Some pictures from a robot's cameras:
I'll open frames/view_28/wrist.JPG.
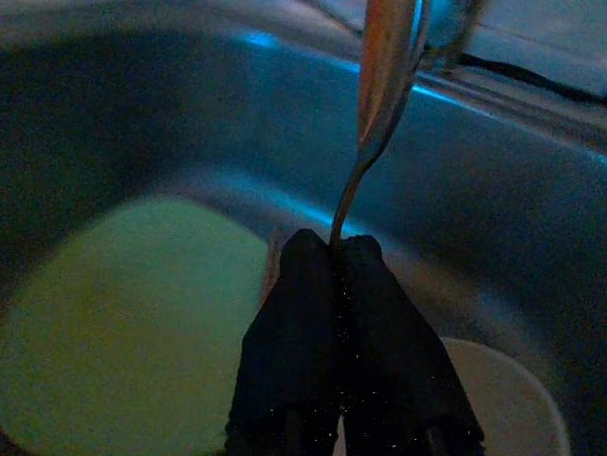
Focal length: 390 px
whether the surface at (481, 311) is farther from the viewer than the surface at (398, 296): Yes
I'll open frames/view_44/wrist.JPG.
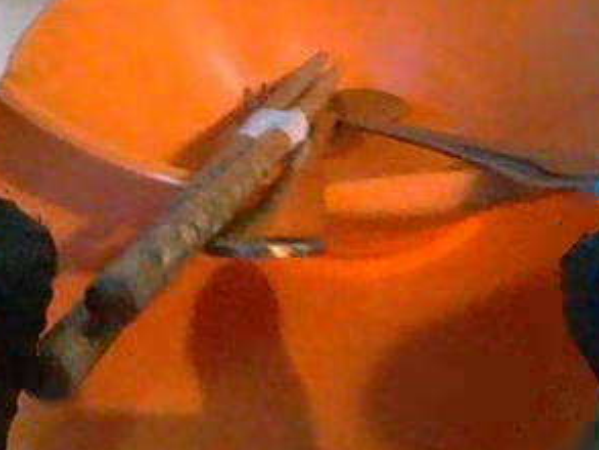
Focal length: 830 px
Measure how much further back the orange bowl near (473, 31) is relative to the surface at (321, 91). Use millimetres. 61 mm
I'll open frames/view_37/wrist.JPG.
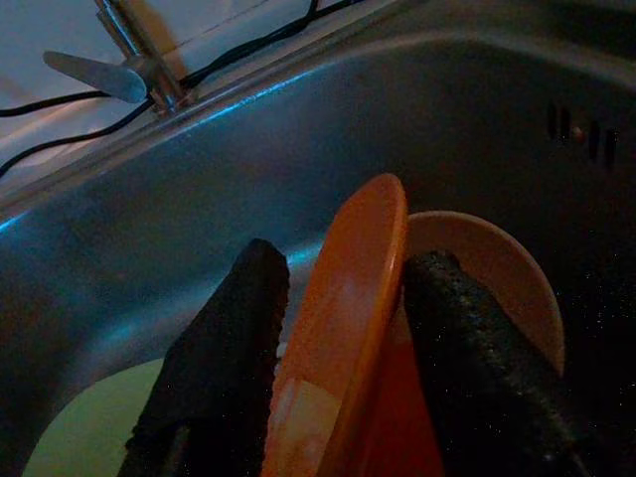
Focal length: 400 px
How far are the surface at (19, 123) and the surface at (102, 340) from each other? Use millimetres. 228 mm
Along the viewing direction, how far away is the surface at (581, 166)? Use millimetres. 190 mm
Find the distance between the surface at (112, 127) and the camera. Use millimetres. 387 mm
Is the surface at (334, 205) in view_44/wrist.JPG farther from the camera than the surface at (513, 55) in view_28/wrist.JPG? No
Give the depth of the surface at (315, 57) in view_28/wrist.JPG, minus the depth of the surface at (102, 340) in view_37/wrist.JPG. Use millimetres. -53 mm
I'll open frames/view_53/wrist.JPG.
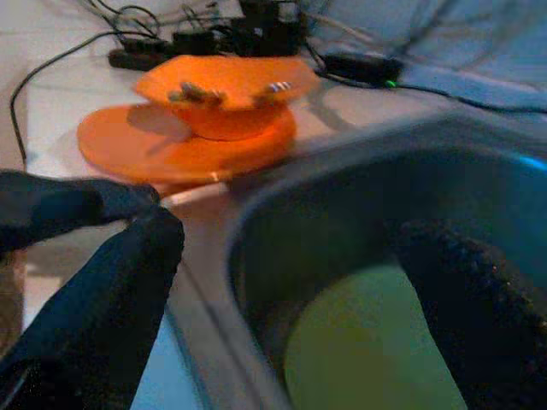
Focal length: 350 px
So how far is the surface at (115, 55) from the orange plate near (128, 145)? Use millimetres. 404 mm
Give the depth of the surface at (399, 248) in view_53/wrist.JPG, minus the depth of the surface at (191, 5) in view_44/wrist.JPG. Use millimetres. -210 mm
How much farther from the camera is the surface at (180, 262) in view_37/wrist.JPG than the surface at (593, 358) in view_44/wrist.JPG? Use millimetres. 292 mm
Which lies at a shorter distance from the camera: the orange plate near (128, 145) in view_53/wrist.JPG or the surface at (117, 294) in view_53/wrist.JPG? The surface at (117, 294) in view_53/wrist.JPG
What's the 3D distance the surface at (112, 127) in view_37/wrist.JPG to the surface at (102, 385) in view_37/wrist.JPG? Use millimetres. 248 mm
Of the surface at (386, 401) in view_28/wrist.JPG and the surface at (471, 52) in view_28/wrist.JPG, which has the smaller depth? The surface at (386, 401) in view_28/wrist.JPG
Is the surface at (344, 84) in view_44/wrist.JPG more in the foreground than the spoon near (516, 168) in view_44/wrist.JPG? No
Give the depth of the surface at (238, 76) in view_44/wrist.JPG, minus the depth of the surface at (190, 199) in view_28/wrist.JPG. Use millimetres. -87 mm
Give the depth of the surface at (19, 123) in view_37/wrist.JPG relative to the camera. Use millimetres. 387 mm
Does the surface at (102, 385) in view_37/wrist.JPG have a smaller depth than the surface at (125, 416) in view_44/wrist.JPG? No
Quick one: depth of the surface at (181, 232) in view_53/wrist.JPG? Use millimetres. 101 mm
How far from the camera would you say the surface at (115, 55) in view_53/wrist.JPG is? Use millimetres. 670 mm
